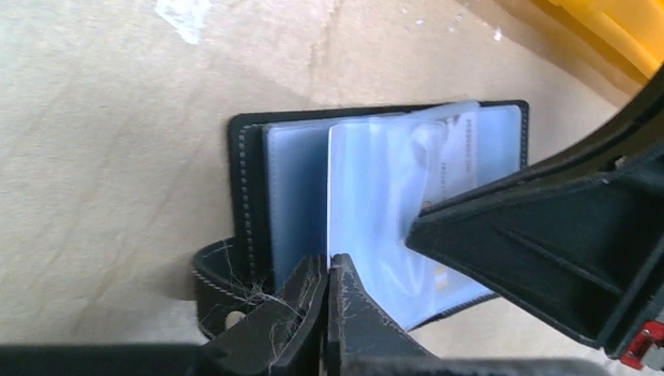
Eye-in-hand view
Q1. Along the viewing direction, how far away is the surface at (373,222)?
A1. 18.2 centimetres

Q2. Is it the case that the surface at (443,32) lies farther from the camera than the surface at (643,142)?
A2. yes

Q3. From the camera, how far is the surface at (109,150)?
A3. 13.6 centimetres

Q4. Given 7.5 centimetres, is the surface at (53,117) nearer the camera than that?
A4. no

Q5. Quick one: depth of the surface at (581,321)?
A5. 16.2 centimetres

